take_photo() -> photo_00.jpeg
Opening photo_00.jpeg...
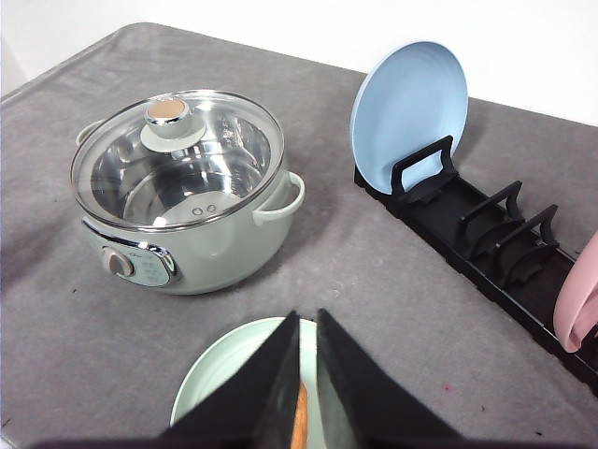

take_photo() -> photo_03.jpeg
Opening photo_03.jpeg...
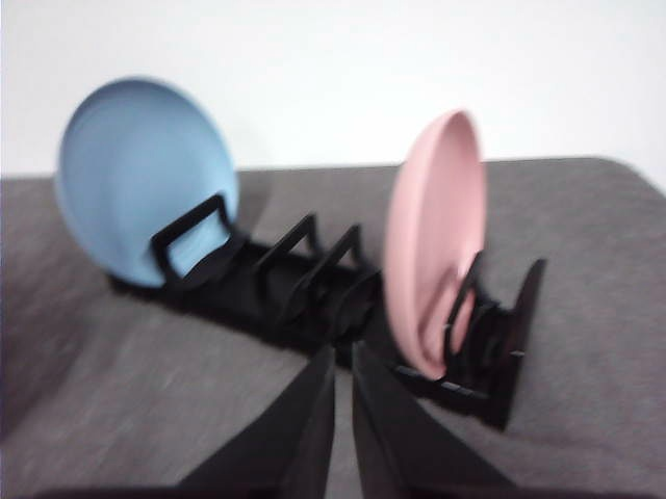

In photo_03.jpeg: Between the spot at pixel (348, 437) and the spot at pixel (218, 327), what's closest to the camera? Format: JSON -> {"estimate": "spot at pixel (348, 437)"}
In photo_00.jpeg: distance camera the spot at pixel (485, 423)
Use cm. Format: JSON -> {"estimate_cm": 41.5}
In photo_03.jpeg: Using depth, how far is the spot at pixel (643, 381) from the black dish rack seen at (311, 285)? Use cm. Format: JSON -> {"estimate_cm": 28.3}
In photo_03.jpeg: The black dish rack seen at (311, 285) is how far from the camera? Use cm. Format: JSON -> {"estimate_cm": 38.7}
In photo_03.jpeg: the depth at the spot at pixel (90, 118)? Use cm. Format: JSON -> {"estimate_cm": 42.1}
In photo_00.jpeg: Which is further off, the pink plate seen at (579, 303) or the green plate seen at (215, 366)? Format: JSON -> {"estimate": "green plate"}
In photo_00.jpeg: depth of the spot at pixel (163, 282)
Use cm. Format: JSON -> {"estimate_cm": 44.8}
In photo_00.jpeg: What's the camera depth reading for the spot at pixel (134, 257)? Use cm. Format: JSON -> {"estimate_cm": 43.1}
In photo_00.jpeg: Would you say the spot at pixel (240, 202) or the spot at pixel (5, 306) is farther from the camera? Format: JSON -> {"estimate": "spot at pixel (5, 306)"}
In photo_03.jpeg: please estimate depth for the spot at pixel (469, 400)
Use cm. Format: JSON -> {"estimate_cm": 35.6}
